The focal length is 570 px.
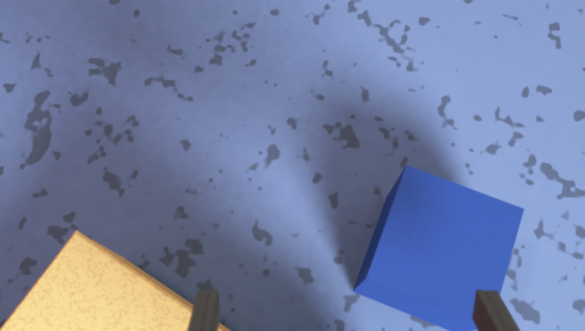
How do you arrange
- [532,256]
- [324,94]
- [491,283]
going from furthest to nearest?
[324,94] > [532,256] > [491,283]

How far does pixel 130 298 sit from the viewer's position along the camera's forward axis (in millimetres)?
161

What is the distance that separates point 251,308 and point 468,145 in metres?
0.108

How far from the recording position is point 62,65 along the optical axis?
0.793ft

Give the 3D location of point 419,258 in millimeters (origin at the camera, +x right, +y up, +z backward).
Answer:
(39, -29, -177)

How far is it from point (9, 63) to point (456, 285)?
200 millimetres

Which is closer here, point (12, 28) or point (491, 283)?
point (491, 283)

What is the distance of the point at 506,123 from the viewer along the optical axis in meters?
0.235

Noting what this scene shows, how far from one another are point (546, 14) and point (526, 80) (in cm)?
3.5

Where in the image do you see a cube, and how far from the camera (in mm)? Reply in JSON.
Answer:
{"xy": [438, 249], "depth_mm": 178}

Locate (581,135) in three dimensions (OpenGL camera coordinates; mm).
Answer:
(118, 12, -233)

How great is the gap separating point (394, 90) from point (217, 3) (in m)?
0.087

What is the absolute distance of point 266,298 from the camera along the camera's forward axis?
21.2cm

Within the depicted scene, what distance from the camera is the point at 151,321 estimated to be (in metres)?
0.159

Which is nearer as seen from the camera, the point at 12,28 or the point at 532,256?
the point at 532,256

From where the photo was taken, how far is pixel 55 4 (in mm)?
251

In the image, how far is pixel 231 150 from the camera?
0.755 feet

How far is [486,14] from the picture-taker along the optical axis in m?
0.251
